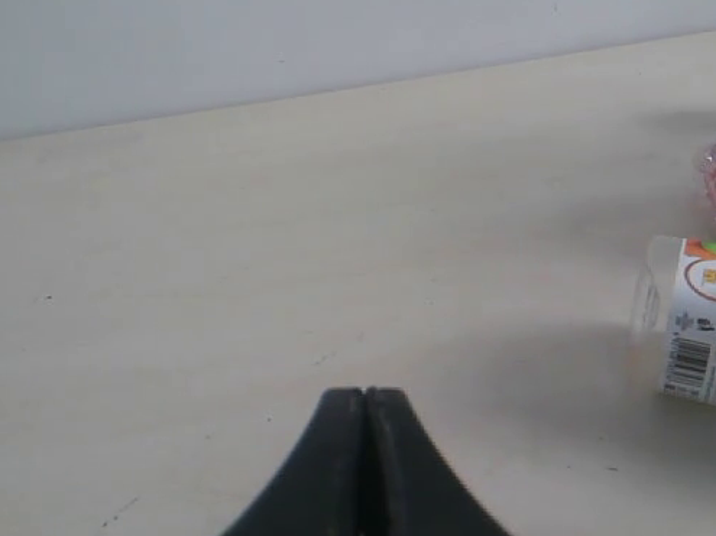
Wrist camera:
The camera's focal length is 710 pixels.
* **the spot at x=200, y=393 vs the spot at x=344, y=83 farther:** spot at x=344, y=83
* **the spot at x=392, y=15 vs the spot at x=621, y=350 farther:** spot at x=392, y=15
* **depth of the spot at x=116, y=429 (centimeters):** 36.3
* **est. distance the spot at x=22, y=439 to the spot at x=344, y=83 (centimeters):** 42.0
* **the spot at x=621, y=350–the spot at x=133, y=377 distance (centimeters):** 25.7
